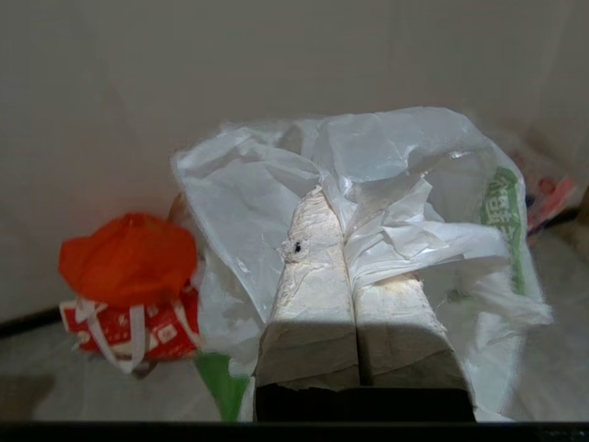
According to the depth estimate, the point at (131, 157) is 0.767 meters from the camera.
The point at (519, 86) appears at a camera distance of 0.927 meters.
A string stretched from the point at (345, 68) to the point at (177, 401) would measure 0.750 meters.
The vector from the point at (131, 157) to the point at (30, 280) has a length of 0.399 meters.
